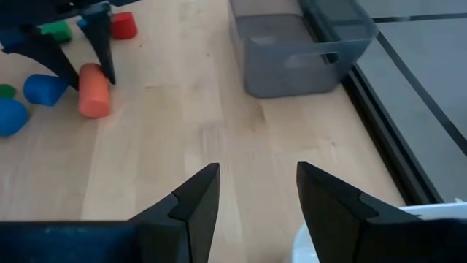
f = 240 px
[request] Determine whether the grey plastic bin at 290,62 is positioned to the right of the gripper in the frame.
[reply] Yes
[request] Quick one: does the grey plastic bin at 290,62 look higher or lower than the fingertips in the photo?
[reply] Higher
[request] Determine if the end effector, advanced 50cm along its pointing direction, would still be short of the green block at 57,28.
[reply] No
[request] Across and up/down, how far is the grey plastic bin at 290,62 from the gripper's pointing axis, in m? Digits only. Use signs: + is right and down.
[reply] [0.046, -0.038]
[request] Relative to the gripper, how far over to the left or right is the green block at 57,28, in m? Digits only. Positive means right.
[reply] -0.258
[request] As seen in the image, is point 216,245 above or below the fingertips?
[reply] Below
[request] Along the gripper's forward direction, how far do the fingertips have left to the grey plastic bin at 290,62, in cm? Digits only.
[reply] 15.6
